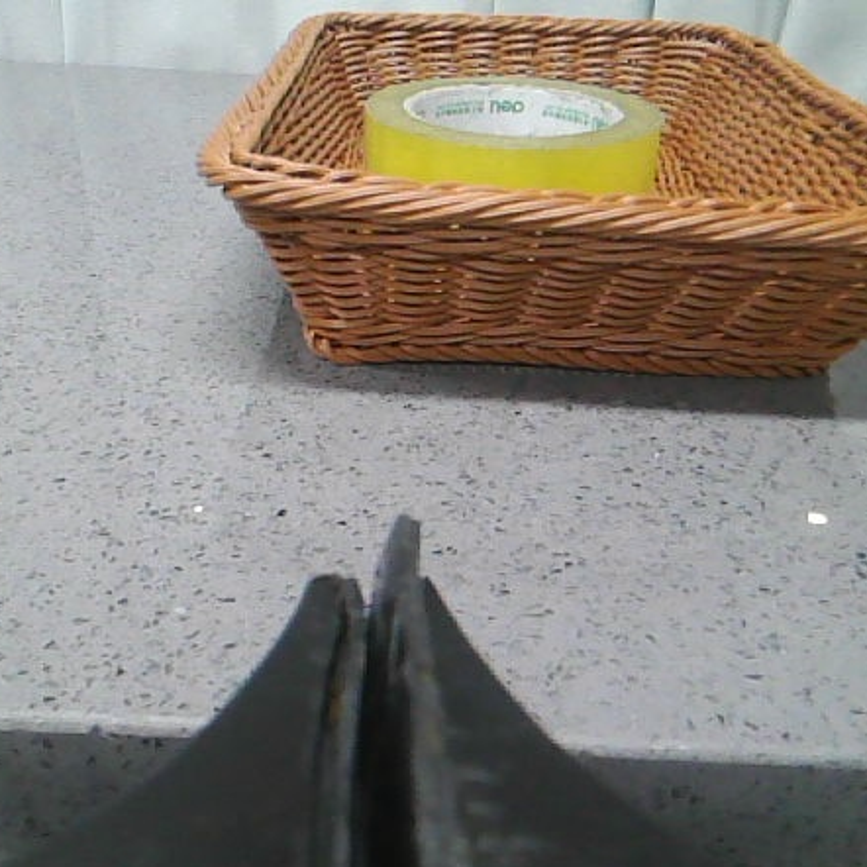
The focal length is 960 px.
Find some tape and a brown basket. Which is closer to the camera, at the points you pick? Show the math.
Tape: pixel (599, 146), depth ≈ 32.2 cm
Brown basket: pixel (803, 220), depth ≈ 25.4 cm
Comparison: 25.4 < 32.2
Answer: brown basket
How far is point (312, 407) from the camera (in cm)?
29.2
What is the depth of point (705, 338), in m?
0.299
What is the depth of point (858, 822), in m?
0.187
